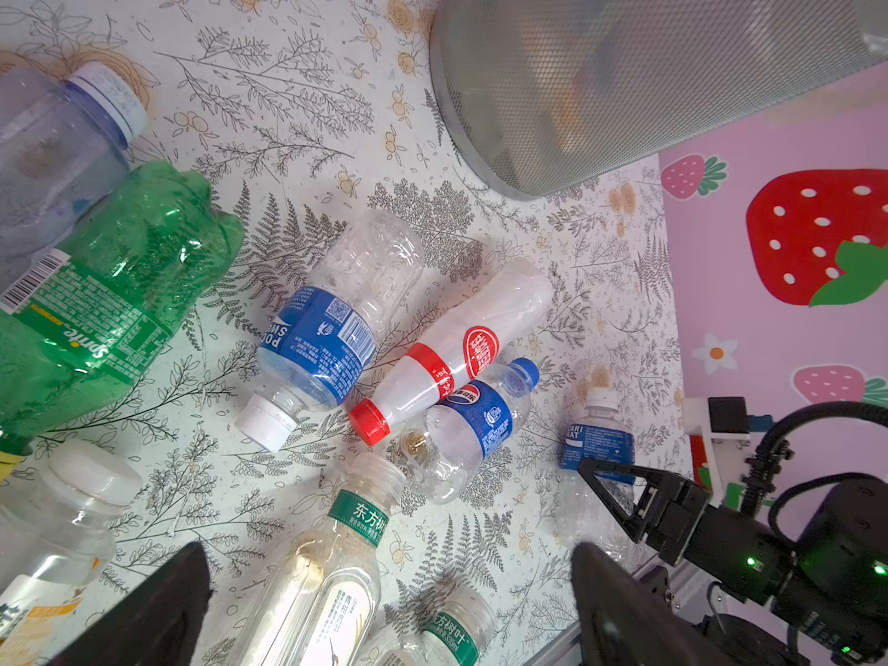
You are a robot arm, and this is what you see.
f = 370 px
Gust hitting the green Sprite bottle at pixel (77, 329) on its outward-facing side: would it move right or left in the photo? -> Right
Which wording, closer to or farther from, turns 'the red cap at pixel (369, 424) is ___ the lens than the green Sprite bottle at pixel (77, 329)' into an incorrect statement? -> Closer to
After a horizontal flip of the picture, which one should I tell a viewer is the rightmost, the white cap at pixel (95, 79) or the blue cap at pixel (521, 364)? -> The white cap
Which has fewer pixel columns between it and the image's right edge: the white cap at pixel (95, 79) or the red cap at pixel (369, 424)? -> The red cap
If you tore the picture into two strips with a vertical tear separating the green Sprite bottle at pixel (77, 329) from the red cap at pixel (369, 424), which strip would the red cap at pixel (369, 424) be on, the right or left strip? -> Right
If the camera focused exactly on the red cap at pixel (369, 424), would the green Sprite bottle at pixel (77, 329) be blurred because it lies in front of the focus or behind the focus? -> In front of the focus
